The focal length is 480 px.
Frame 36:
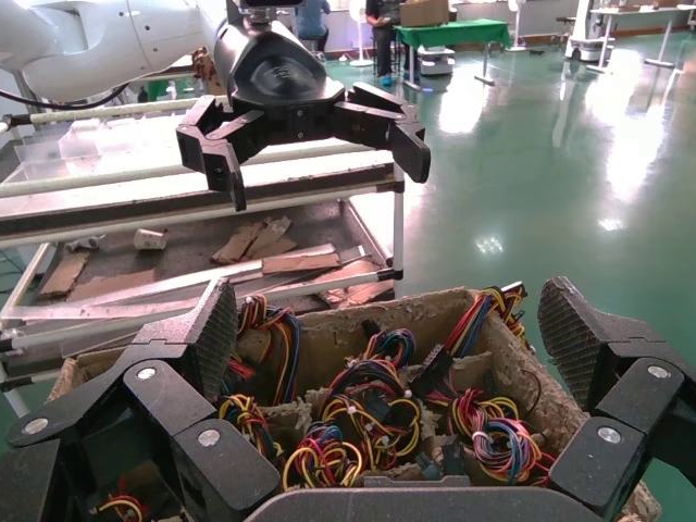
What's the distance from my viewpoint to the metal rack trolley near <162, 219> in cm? 108
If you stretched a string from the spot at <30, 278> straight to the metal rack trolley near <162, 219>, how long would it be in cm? 66
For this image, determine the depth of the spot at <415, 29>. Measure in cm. 553
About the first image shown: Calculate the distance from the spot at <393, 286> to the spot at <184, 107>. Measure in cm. 90
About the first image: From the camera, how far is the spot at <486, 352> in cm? 44
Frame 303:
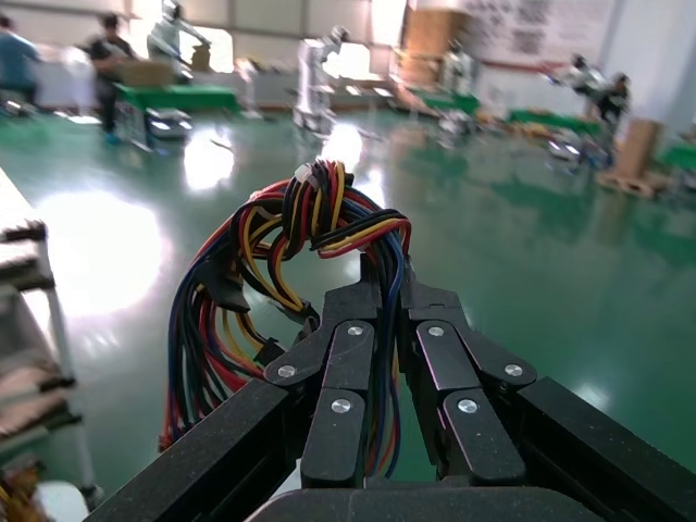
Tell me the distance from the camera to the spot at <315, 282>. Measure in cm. 287
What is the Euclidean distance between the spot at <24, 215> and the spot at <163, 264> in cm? 193
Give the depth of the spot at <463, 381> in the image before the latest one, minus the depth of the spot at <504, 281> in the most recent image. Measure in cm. -269
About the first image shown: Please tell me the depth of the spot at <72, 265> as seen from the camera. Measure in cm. 156
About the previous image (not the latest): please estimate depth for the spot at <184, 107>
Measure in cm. 157
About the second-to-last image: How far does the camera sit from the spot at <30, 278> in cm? 144
